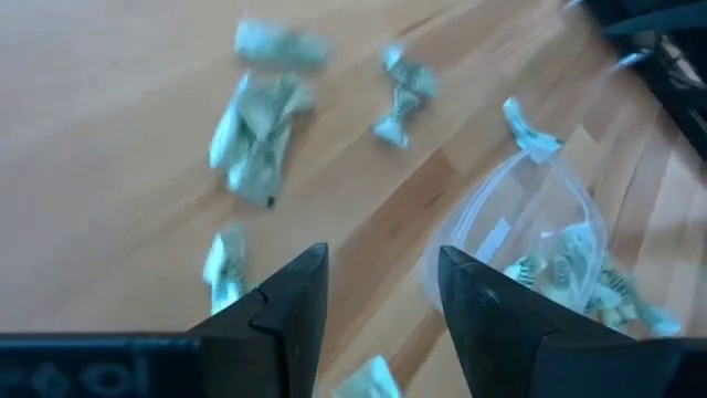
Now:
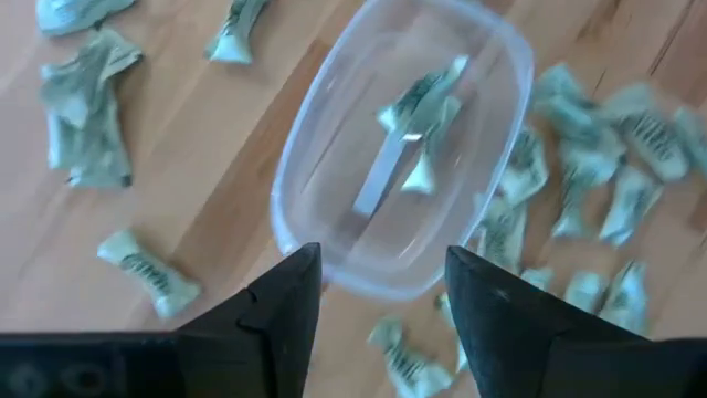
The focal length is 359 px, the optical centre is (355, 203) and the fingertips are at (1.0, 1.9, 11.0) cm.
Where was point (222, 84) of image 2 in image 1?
[371, 153]
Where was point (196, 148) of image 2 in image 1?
[340, 196]
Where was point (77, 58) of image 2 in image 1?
[278, 84]
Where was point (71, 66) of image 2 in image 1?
[272, 88]
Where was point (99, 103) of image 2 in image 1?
[277, 126]
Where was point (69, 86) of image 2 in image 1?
[265, 102]
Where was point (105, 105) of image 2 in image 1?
[280, 130]
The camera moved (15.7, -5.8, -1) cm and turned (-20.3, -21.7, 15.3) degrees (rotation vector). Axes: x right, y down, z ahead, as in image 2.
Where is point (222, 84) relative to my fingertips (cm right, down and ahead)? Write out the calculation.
In image 1: (371, 153)
Lens distortion: small
With the camera's turn undone = (371, 153) rotated by (20.3, 21.7, -15.3) degrees = (491, -26)
Parallax in x = 491 − 222 = 269 px
Pixels from centre = 491 − 355 = 136 px
Depth = (focal length × move right − pixels from centre × move ahead) ÷ parallax = (359 × 15.7 − 136 × (-1)) ÷ 269 = (5636.3 − (-136)) ÷ 269 = 5772.3 ÷ 269 = 21.5 cm
Right of the camera = (x − centre x) × depth ÷ focal length = (222 − 355) × 21.5 ÷ 359 = -8.0 cm
Down from the camera = (y − centre y) × depth ÷ focal length = (84 − 203) × 21.5 ÷ 359 = -7.1 cm
From the fingertips = (right, down, depth) − fingertips = (-8.0, -7.1, 21.5) − (1.0, 1.9, 11.0) = (-9.0, -9.0, 10.5) cm
Between the fingers? no
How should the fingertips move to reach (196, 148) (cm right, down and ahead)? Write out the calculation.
In image 1: (340, 196)
Lens distortion: small
With the camera's turn undone = (340, 196) rotated by (20.3, 21.7, -15.3) degrees = (464, 43)
Parallax in x = 464 − 196 = 268 px
Pixels from centre = 464 − 355 = 109 px
Depth = (focal length × move right − pixels from centre × move ahead) ÷ parallax = (359 × 15.7 − 109 × (-1)) ÷ 268 = (5636.3 − (-109)) ÷ 268 = 5745.3 ÷ 268 = 21.4 cm
Right of the camera = (x − centre x) × depth ÷ focal length = (196 − 355) × 21.4 ÷ 359 = -9.5 cm
Down from the camera = (y − centre y) × depth ÷ focal length = (148 − 203) × 21.4 ÷ 359 = -3.3 cm
From the fingertips = (right, down, depth) − fingertips = (-9.5, -3.3, 21.4) − (1.0, 1.9, 11.0) = (-10.5, -5.2, 10.4) cm
Between the fingers? no
